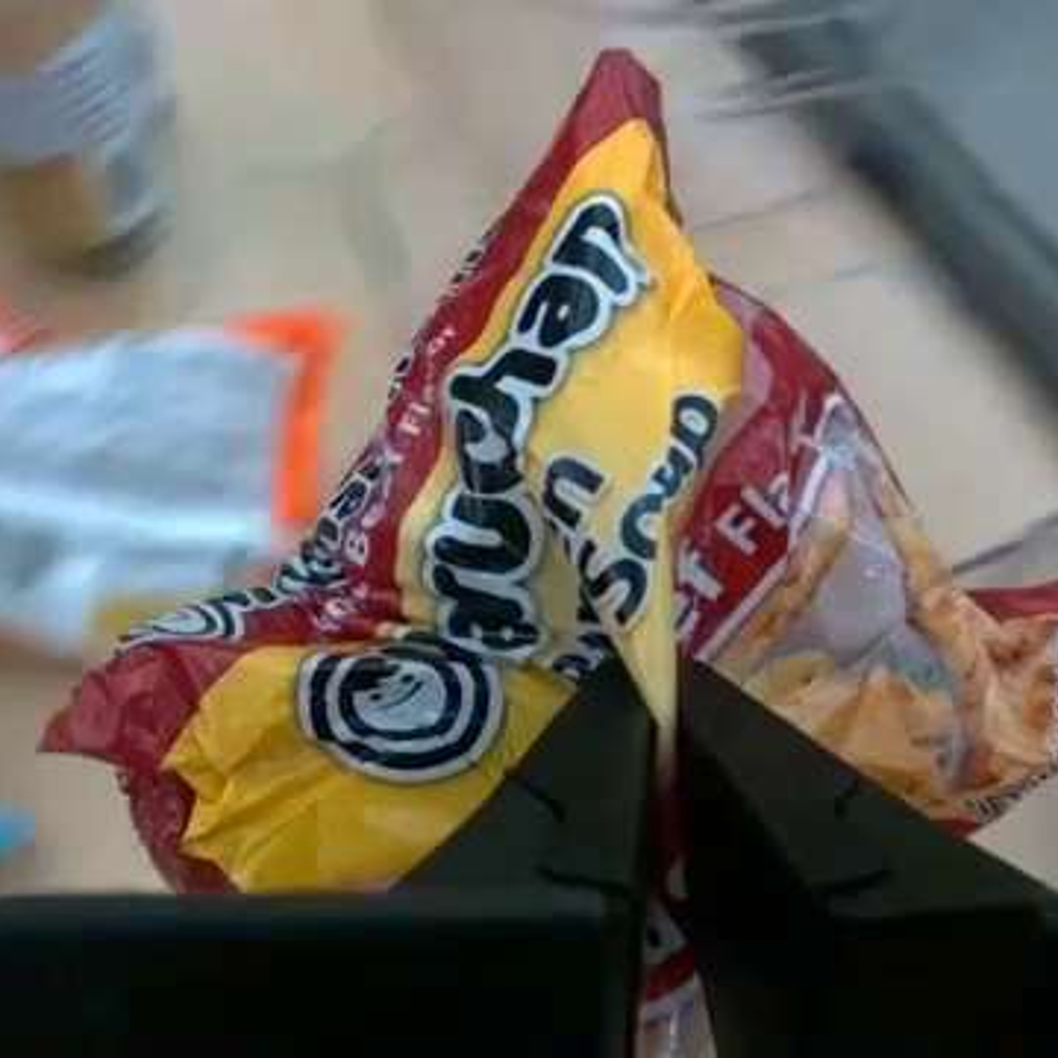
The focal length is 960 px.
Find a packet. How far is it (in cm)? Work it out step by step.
Pixel: (77, 483)
Opposite edges: (44, 651), (82, 342)
Apparent size = sqrt((82 - 44)**2 + (651 - 342)**2) = 311 px
True size ~ 8.6 cm
Depth = focal length * true size / apparent size = 960 * 8.6 / 311 = 26.5 cm
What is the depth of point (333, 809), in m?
0.10
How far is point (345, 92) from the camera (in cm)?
41.4
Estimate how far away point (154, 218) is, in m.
0.35
